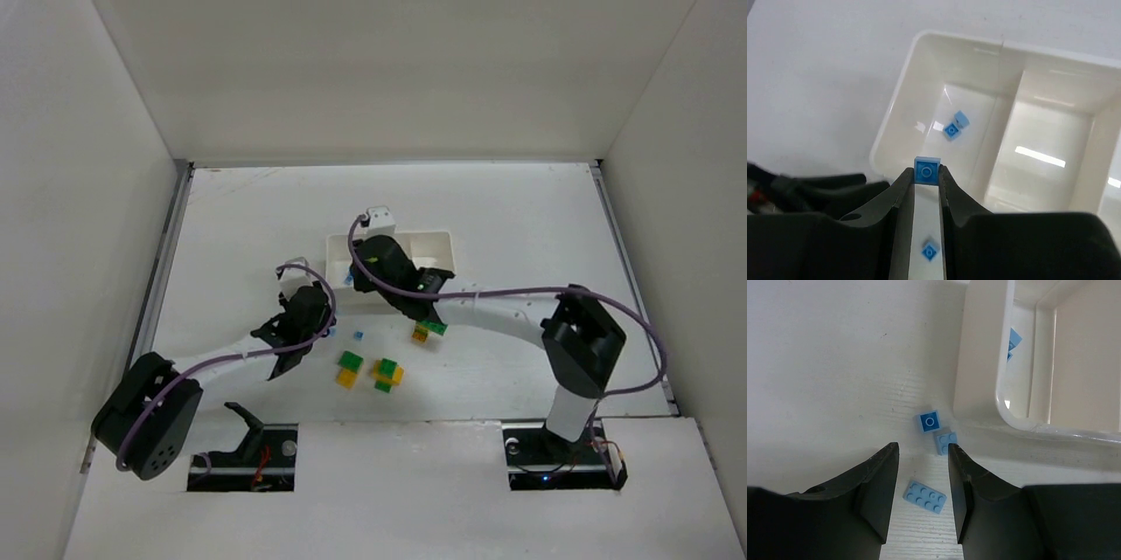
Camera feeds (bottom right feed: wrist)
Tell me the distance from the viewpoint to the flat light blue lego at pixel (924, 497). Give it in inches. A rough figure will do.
7 in.
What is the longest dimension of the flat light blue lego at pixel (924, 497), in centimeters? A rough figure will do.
3 cm.
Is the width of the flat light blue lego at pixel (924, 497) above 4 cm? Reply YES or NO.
NO.
